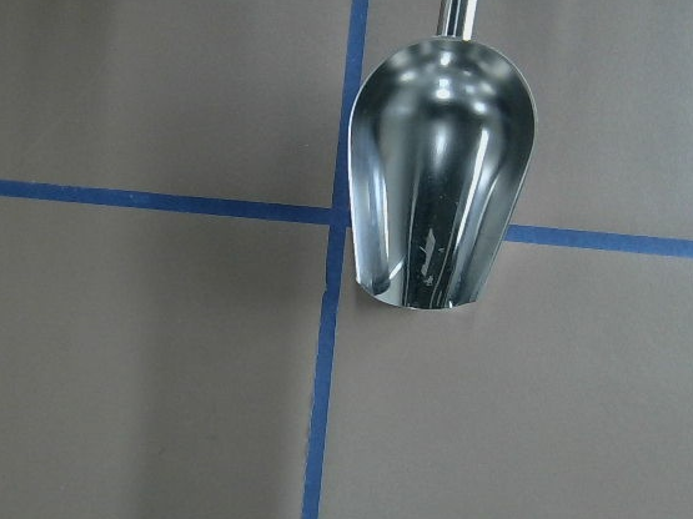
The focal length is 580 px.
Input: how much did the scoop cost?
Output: can't tell from the photo
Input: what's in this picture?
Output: a shiny metal scoop lies on a grey surface marked with crossing blue lines.
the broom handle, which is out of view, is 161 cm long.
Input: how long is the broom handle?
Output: the broom handle is 161 cm long.
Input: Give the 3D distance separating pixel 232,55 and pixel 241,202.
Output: 0.090 m
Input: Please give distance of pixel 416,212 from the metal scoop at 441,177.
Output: 0.023 m
